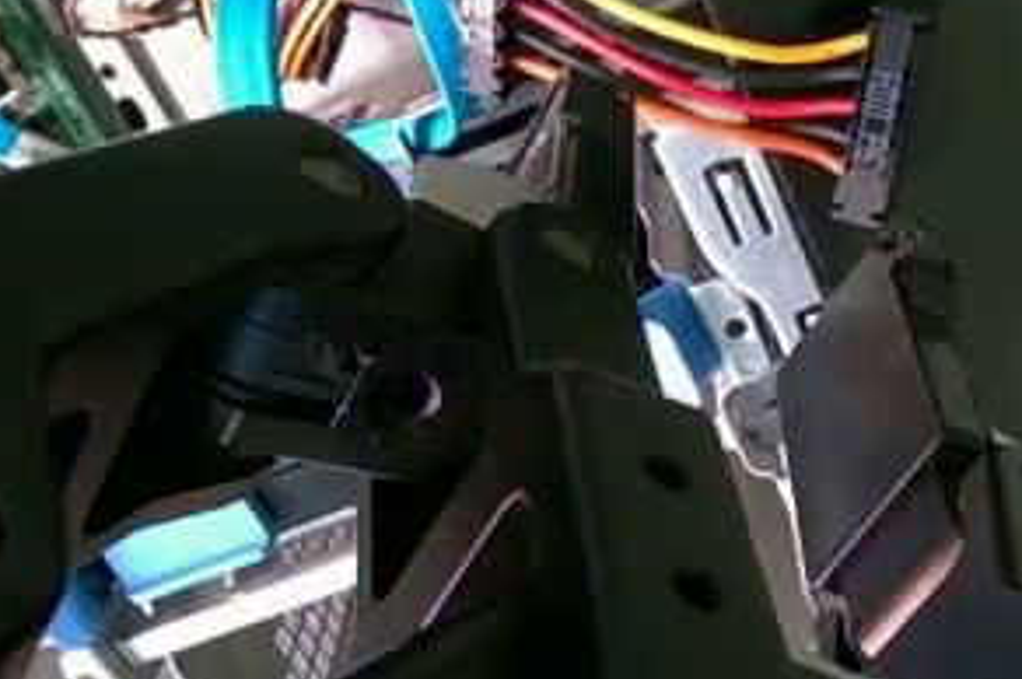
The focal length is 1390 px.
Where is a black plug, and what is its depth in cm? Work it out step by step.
Pixel: (883, 99)
Opposite edges: (857, 227), (905, 8)
Apparent size = sqrt((905 - 857)^2 + (227 - 8)^2) = 224 px
Real size: about 2.5 cm
Distance = focal length * real size / apparent size = 1390 * 2.5 / 224 = 15.5 cm
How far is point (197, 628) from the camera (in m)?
0.230
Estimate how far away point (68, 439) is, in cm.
8.9
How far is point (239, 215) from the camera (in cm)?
9.8
